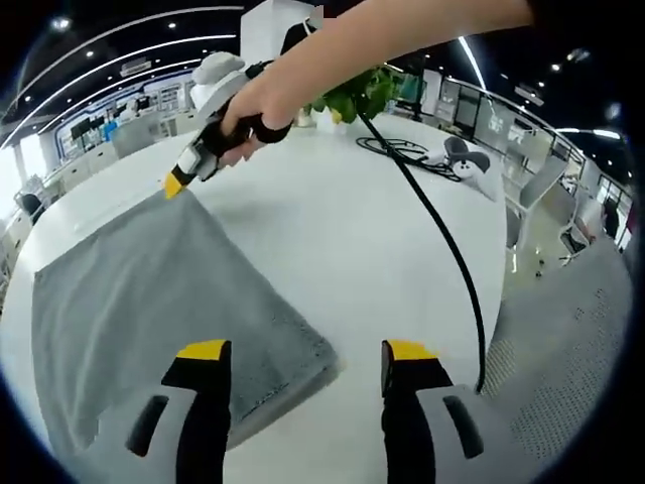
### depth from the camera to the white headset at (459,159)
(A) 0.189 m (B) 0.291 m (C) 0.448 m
C

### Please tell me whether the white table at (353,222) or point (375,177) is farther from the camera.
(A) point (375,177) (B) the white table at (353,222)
A

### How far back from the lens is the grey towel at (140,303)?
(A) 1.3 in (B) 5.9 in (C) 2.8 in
B

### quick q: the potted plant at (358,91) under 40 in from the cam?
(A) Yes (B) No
A

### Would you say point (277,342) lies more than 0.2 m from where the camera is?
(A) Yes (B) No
B

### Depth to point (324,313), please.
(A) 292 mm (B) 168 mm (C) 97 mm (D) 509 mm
B

